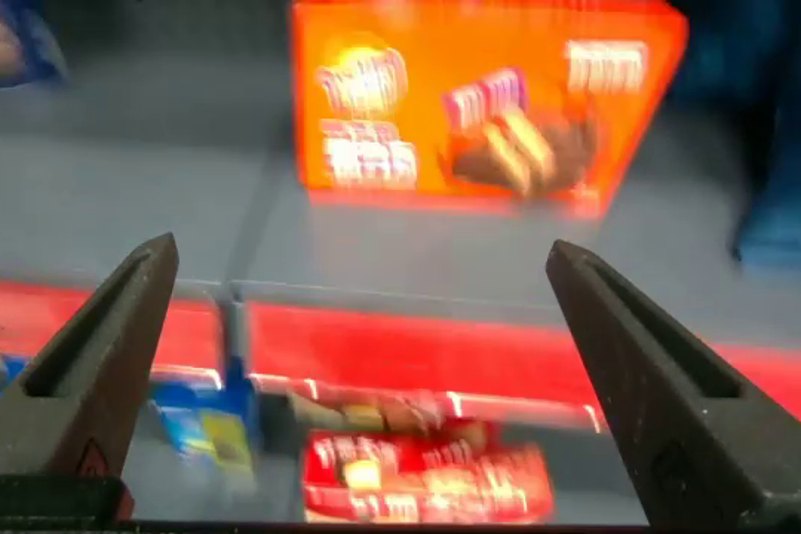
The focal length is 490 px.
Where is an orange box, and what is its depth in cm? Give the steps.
Position in the image: (473, 97)
Endpoints: (297, 108), (654, 108)
Span in pixels = 654 - 297 = 357 px
True span: about 19.0 cm
Distance = focal length * true span / span in pixels = 490 * 19.0 / 357 = 26.1 cm
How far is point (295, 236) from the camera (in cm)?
28.1
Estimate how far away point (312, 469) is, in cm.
48.5
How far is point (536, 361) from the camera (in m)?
0.24
